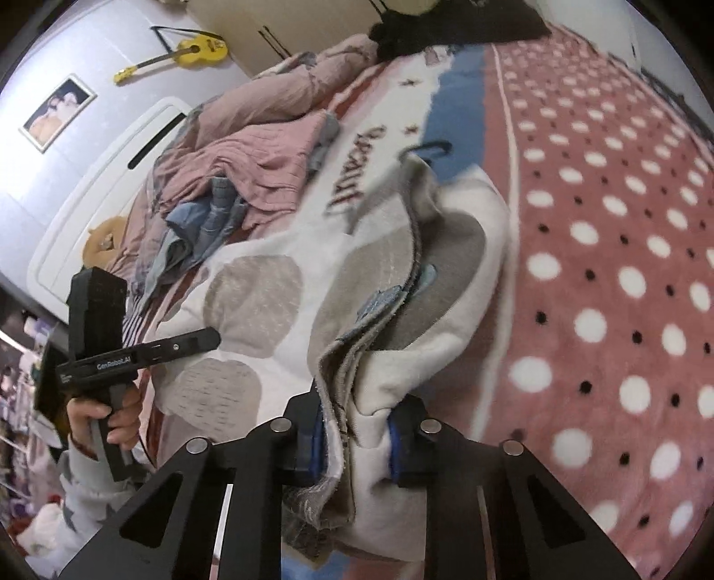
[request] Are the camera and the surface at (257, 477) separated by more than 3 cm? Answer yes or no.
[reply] yes
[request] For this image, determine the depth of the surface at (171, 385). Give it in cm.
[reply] 20.2 cm
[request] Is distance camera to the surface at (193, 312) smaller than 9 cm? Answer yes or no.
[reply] no
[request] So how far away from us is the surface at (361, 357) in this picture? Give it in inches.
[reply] 3.9 in
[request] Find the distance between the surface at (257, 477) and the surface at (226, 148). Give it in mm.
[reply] 463 mm
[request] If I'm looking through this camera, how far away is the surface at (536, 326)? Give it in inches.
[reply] 4.6 in
